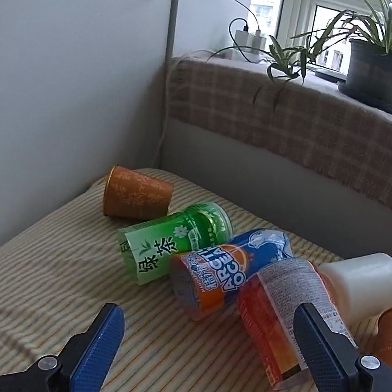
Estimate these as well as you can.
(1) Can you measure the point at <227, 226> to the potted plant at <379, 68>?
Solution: 39.1 cm
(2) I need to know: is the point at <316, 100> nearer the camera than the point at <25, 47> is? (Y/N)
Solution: N
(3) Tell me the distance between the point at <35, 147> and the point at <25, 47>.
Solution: 15.4 cm
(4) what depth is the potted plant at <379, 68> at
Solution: 36.9 cm
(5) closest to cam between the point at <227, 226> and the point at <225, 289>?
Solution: the point at <225, 289>
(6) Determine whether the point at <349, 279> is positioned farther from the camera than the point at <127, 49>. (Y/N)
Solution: N
